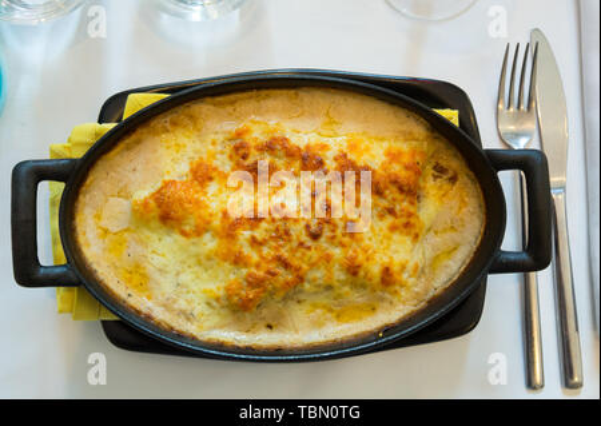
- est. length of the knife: 23 centimetres
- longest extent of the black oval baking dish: 30 centimetres
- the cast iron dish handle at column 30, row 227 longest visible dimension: 7 centimetres
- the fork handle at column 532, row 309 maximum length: 13 centimetres
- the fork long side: 22 centimetres
